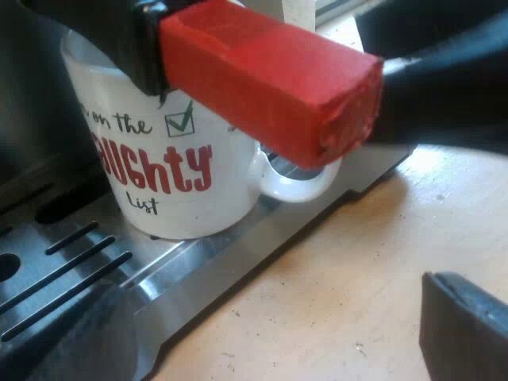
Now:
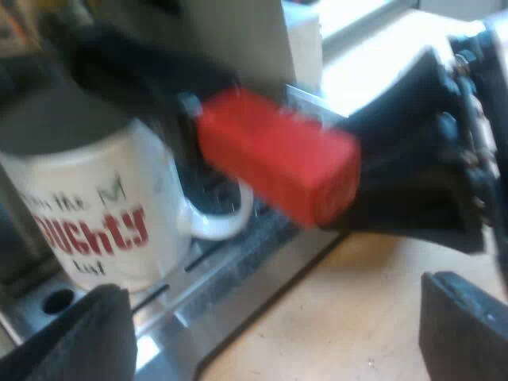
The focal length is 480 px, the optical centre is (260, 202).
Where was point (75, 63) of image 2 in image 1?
out of view
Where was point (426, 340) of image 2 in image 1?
on the gripper
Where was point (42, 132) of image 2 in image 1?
out of view
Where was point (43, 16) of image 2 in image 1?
out of view
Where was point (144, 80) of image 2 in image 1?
out of view
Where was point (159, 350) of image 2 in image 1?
hidden
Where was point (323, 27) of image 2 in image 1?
out of view
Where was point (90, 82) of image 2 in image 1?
out of view
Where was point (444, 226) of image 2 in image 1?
moved
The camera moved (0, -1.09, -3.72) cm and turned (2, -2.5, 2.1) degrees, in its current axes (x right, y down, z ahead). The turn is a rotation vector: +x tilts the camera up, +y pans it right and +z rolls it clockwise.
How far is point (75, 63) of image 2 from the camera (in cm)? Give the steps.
In image 1: out of view, so can't triangulate
Depth ≈ 17.5 cm
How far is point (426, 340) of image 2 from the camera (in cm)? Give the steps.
In image 1: it moves with the camera, so can't triangulate
Depth ≈ 11.6 cm
